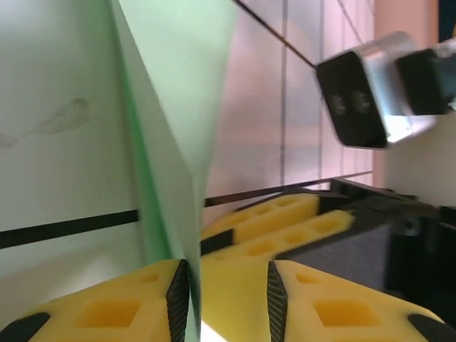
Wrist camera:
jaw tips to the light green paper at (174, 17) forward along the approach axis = 7.3 cm
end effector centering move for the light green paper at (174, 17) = left by 2.0 cm, up by 5.8 cm
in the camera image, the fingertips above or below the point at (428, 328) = above
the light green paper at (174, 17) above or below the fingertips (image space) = above
